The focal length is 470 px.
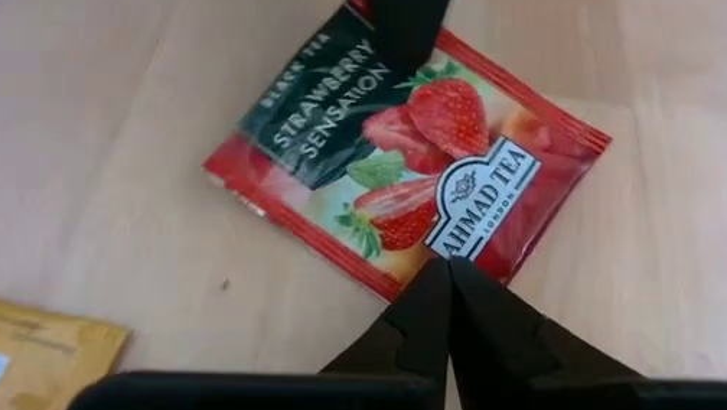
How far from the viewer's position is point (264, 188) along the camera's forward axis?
0.324ft

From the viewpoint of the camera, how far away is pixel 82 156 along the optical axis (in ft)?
0.34

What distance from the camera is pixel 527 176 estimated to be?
0.10m

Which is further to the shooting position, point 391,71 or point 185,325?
point 391,71

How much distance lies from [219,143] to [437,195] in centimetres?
4.9

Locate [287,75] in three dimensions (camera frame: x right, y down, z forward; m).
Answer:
(-0.017, -0.029, 0.107)

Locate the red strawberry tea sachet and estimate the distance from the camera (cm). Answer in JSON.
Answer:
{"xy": [414, 152], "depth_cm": 10.2}

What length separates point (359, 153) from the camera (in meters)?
0.10

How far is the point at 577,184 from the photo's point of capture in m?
0.10

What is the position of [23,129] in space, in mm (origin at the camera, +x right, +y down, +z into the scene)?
(-74, -17, 105)

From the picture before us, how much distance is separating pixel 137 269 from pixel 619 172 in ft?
0.35

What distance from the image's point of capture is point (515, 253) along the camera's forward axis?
0.10 metres

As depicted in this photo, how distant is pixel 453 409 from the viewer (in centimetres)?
8.9

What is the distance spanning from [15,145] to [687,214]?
0.499ft

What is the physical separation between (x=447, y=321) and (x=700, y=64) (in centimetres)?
11.0

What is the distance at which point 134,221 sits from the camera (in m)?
0.10

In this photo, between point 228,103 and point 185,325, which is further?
point 228,103
